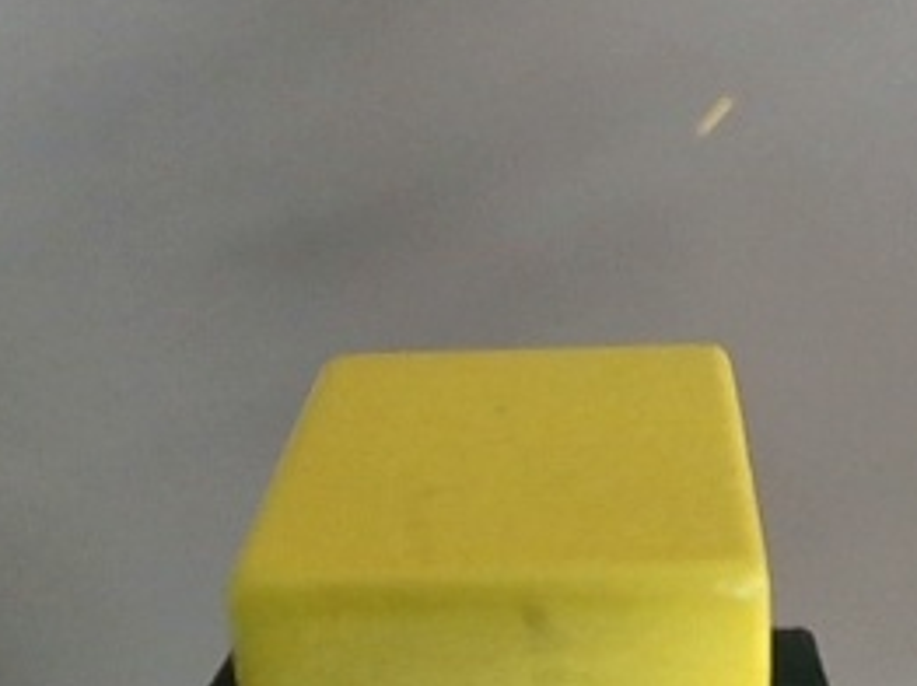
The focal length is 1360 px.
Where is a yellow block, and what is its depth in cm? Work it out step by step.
Location: (502, 670)
Endpoints: (237, 677), (772, 658)
Size in the image = √((772 − 237)² + (677 − 658)²) = 535 px
Actual size ≈ 4.9 cm
Distance = focal length × actual size / size in the image = 1360 × 4.9 / 535 = 12.5 cm
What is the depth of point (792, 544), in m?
0.392
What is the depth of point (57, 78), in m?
0.332
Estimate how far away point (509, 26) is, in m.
0.328
